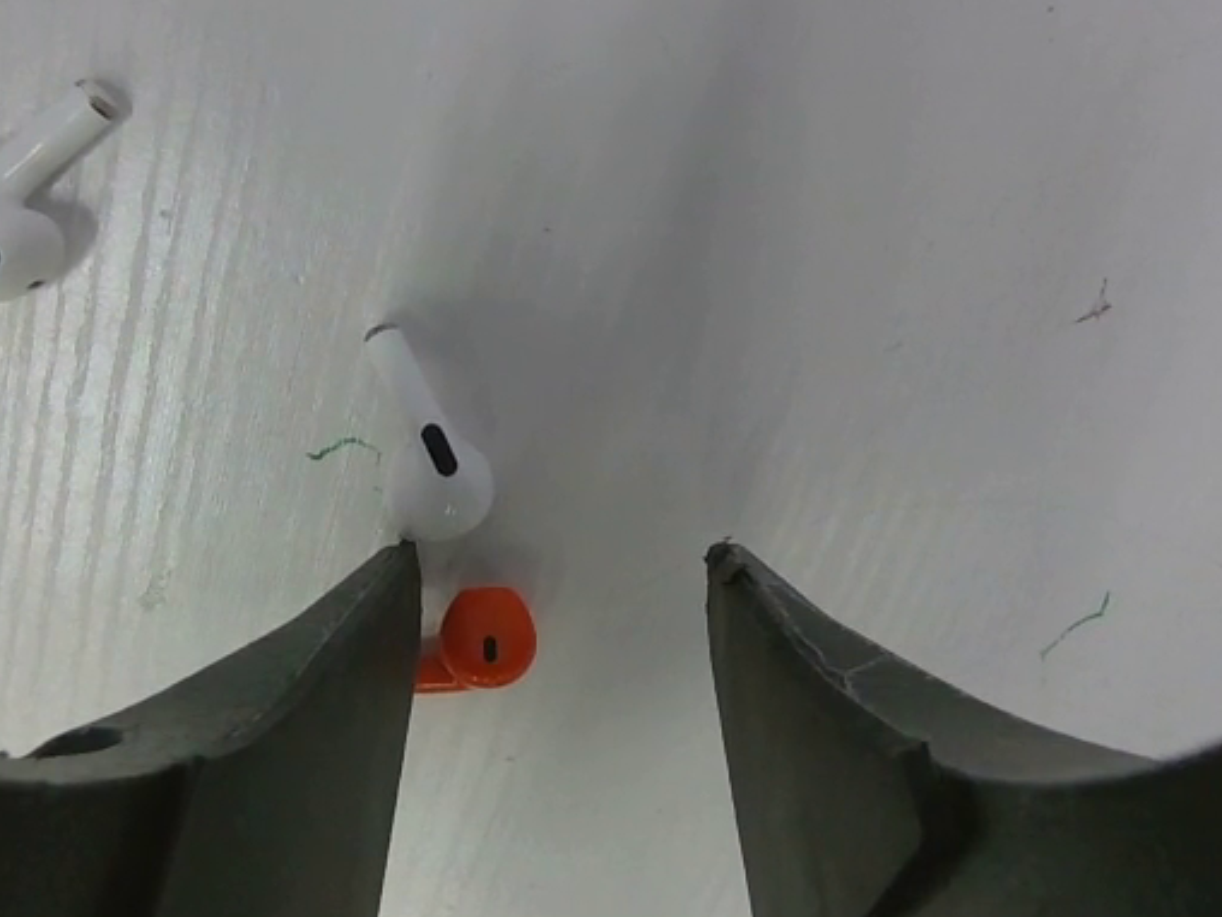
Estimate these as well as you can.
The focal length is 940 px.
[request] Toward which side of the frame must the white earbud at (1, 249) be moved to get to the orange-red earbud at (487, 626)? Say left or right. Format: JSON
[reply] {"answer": "right"}
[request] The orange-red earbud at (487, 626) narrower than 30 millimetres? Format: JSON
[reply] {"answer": true}
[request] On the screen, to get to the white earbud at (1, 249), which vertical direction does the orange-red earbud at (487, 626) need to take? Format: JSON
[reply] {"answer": "up"}
